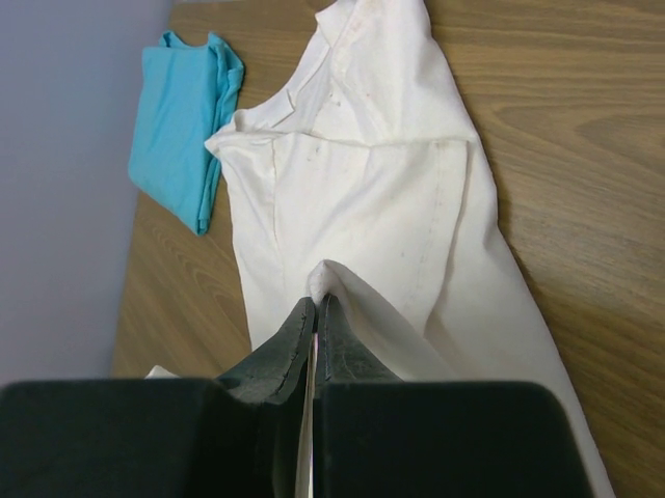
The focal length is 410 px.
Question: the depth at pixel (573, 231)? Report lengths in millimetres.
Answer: 198 mm

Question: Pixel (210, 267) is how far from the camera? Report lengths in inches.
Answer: 18.5 in

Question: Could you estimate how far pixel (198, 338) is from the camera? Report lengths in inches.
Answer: 19.1 in

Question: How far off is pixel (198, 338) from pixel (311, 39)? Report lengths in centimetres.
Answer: 34.6 cm

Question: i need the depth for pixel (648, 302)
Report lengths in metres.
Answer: 0.176 m

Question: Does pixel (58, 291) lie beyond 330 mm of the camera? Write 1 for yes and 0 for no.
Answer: 1

